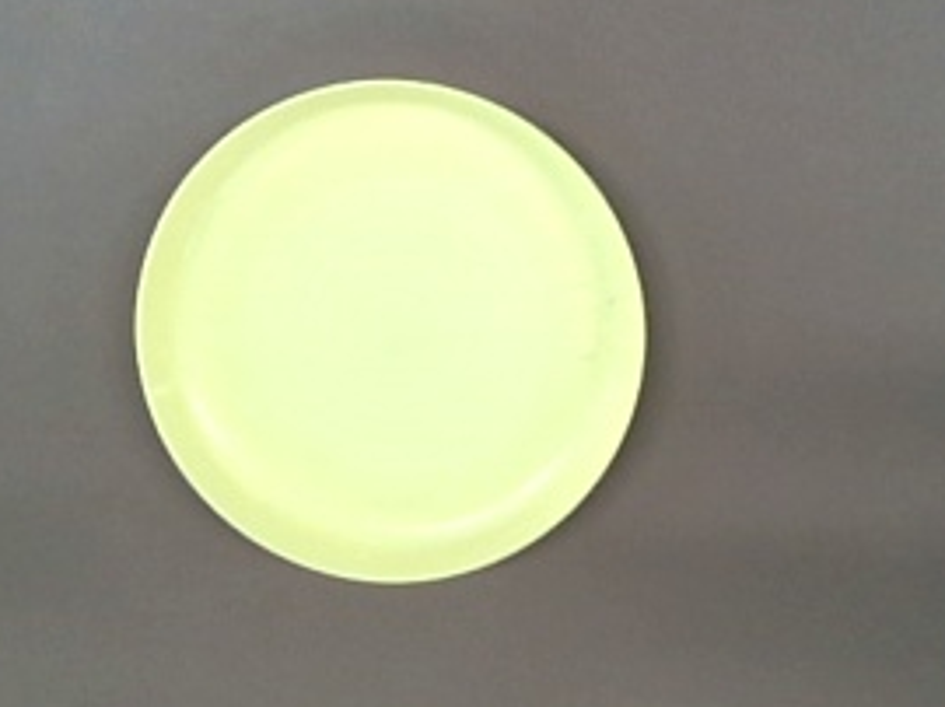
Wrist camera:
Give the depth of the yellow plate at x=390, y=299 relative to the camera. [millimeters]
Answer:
506 millimeters.
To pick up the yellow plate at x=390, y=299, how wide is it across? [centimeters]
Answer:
Around 18.7 centimeters across.
